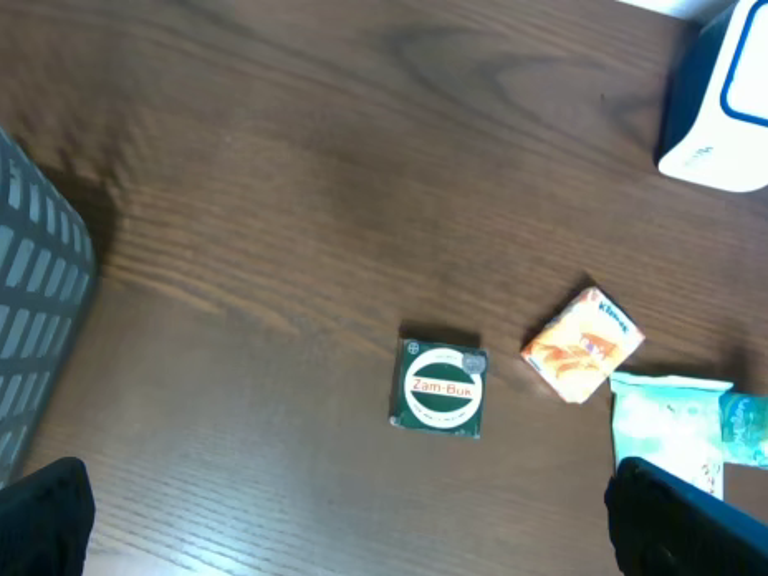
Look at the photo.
Q1. The orange packet at pixel (590, 340) — how wide is it in reality? I need it in mm. Leave out the unit.
A1. 75

Q2. Find the distance between the orange packet at pixel (590, 340) and the camera. I need it in mm. Leave out the unit.
A2. 389

